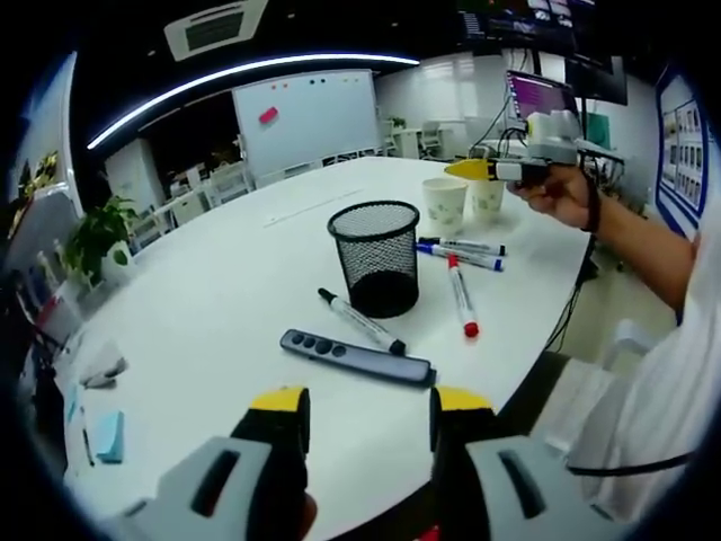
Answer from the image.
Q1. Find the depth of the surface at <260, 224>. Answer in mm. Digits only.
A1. 562

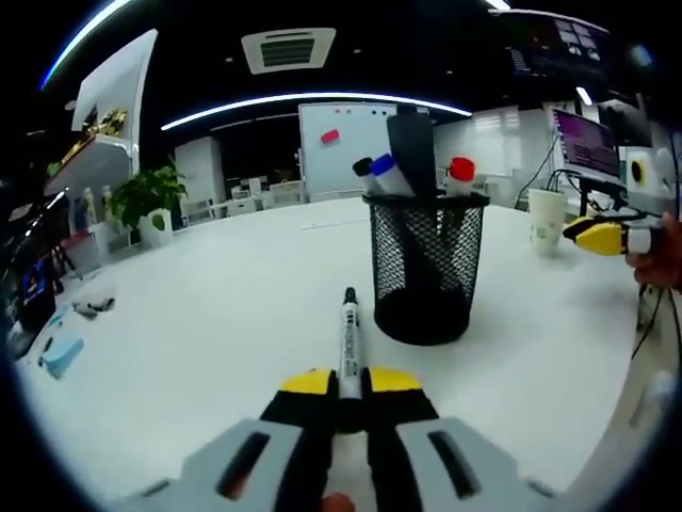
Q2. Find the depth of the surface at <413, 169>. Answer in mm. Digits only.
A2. 113

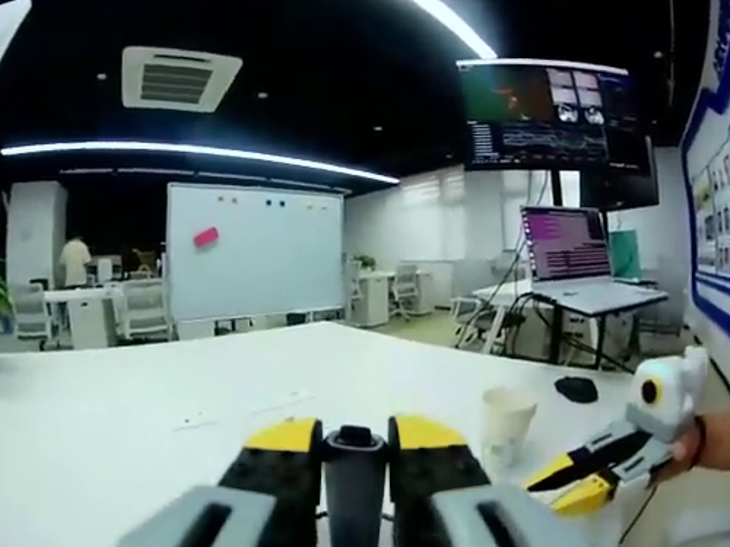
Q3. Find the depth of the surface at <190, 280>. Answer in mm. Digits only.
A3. 1148

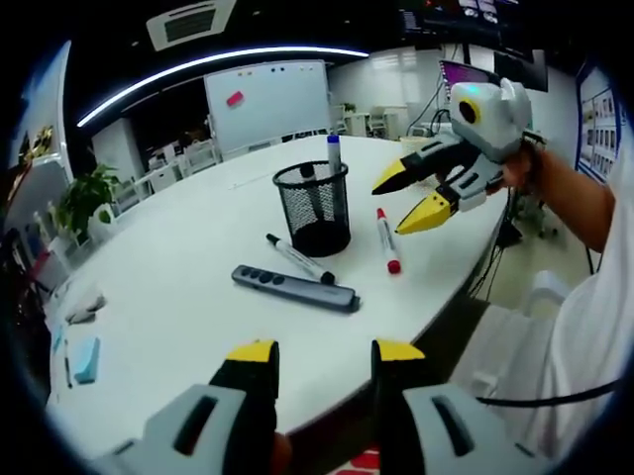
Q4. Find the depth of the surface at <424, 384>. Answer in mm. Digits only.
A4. 61

